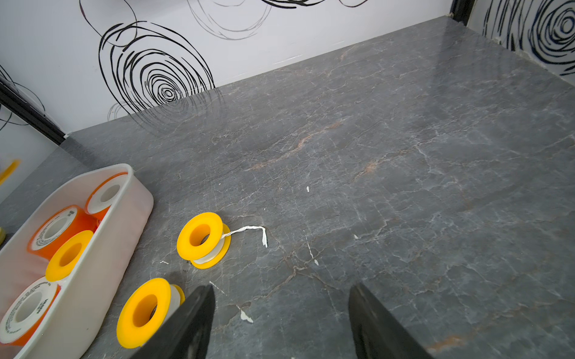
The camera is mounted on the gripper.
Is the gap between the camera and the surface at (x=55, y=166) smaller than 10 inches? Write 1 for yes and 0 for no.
0
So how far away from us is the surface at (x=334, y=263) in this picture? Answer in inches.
8.2 inches
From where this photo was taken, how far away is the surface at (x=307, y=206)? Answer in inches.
10.0 inches
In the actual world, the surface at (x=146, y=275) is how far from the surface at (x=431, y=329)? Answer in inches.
12.0 inches
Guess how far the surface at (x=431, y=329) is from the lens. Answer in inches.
6.3 inches
